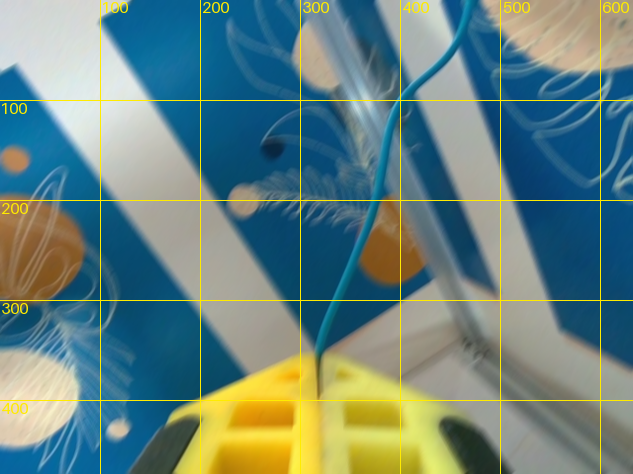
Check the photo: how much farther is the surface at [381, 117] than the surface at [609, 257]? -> 24.8 cm
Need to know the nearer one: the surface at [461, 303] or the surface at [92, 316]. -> the surface at [92, 316]
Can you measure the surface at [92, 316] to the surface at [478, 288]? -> 62.4 cm
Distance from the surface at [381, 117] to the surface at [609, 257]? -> 35.8 cm
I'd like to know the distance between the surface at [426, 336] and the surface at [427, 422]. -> 73.1 cm
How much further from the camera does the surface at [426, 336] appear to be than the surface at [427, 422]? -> 68.6 cm
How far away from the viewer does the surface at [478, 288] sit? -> 65.3 cm
